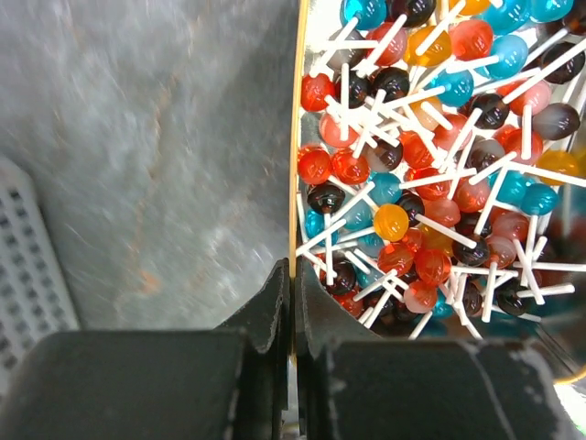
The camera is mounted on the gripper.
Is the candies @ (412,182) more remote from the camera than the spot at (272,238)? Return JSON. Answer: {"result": false}
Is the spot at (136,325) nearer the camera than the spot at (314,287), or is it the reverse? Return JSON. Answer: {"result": "spot at (314,287)"}
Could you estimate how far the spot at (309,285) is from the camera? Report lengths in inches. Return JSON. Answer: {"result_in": 4.3}
